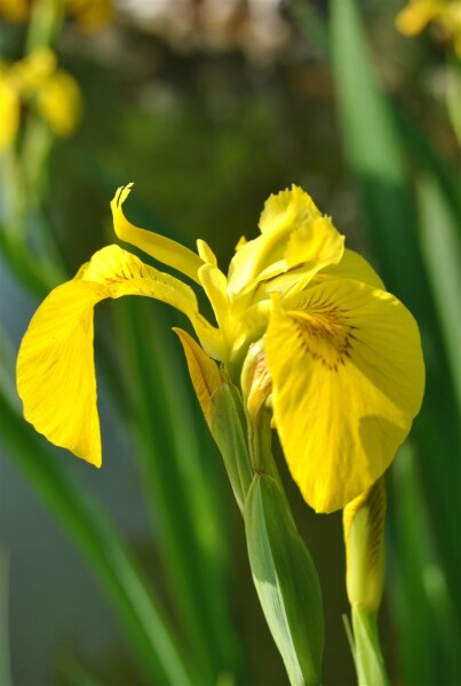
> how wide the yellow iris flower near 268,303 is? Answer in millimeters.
82
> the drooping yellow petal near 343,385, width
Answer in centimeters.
3.0
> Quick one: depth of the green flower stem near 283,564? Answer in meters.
0.306
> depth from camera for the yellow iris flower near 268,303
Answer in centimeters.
30.4
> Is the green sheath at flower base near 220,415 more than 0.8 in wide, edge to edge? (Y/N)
N
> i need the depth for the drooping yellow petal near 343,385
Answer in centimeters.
28.8
